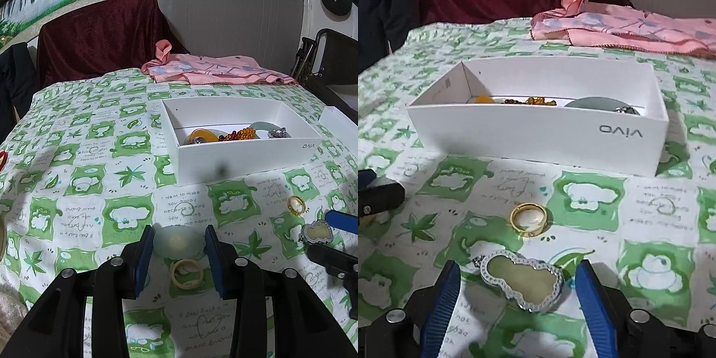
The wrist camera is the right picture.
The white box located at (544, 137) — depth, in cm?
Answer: 16.7 cm
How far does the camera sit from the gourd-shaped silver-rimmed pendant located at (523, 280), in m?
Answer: 0.120 m
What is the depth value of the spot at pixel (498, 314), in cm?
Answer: 11.0 cm
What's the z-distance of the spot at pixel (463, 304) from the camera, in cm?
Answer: 11.4 cm
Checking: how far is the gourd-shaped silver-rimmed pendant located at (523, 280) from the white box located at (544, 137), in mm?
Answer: 91 mm
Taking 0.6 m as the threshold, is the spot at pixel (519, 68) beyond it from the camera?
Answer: no
